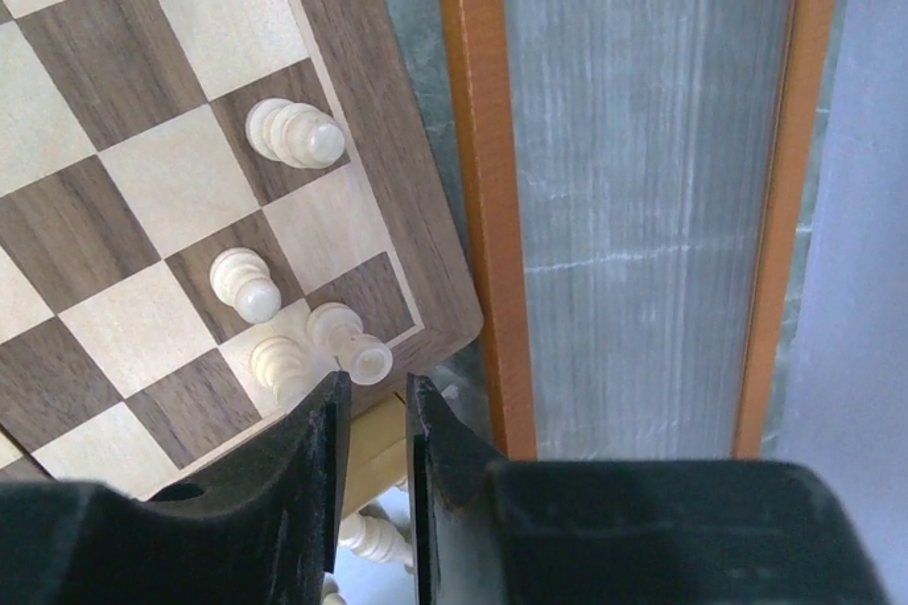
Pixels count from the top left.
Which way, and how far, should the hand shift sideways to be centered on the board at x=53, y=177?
7.8 cm left
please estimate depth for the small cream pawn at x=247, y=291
About 14.2 cm
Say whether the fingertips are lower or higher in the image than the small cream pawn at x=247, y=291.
Lower
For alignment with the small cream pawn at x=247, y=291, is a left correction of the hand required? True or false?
True
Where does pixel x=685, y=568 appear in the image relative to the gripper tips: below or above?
Below
